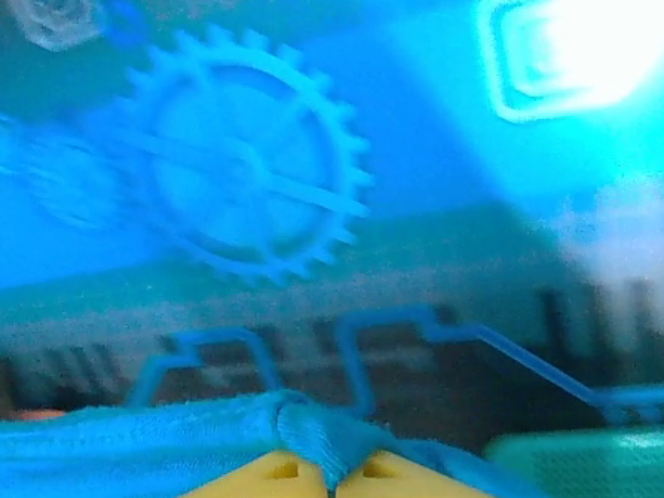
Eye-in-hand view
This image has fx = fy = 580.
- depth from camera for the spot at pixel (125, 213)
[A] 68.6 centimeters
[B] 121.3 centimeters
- A
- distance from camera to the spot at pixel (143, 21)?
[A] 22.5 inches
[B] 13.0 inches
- A
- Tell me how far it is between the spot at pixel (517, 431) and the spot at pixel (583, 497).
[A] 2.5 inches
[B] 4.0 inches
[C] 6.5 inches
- B
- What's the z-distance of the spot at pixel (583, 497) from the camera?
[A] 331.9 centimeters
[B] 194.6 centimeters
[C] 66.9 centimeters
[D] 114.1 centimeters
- C
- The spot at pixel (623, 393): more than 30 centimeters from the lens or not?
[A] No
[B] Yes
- B
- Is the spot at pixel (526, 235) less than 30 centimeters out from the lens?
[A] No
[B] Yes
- A
